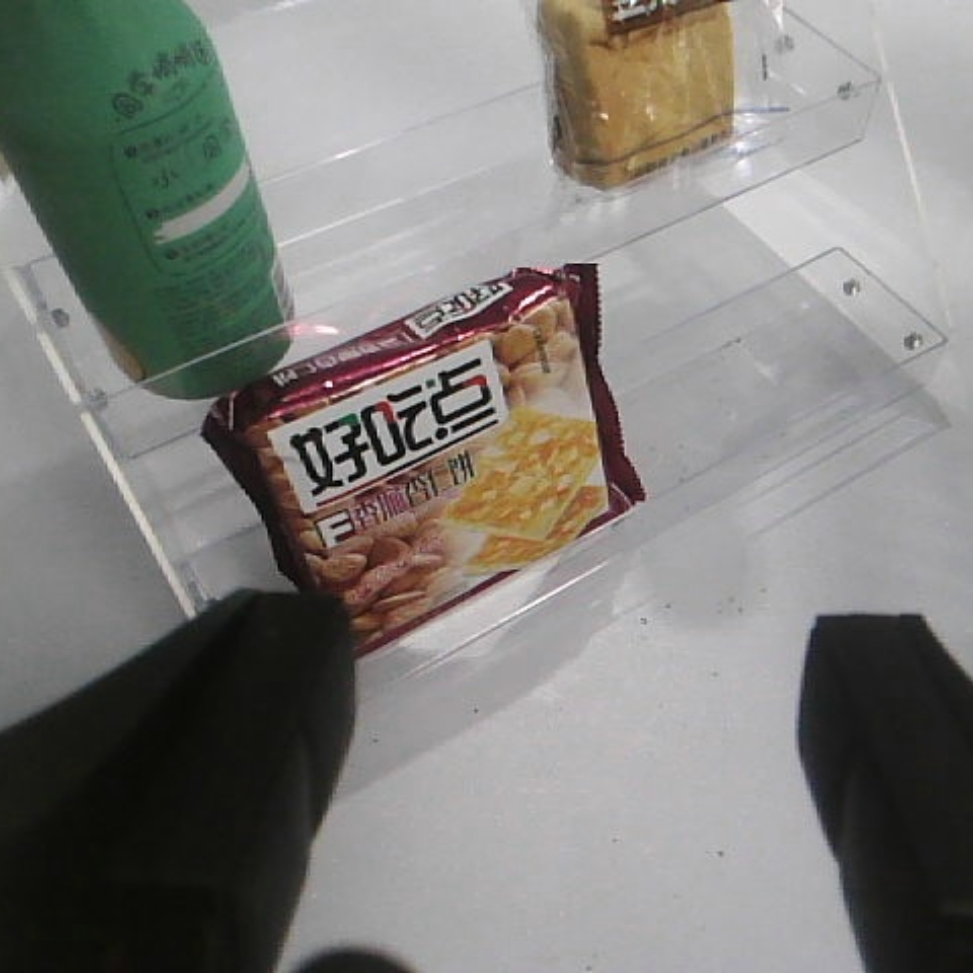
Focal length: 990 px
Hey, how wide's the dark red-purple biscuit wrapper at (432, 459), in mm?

Approximately 136 millimeters

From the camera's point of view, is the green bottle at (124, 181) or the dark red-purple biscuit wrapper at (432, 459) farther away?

The dark red-purple biscuit wrapper

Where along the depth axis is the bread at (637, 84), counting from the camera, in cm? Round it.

Approximately 39 centimeters

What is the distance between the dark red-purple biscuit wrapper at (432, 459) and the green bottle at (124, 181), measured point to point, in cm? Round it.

Approximately 13 centimeters

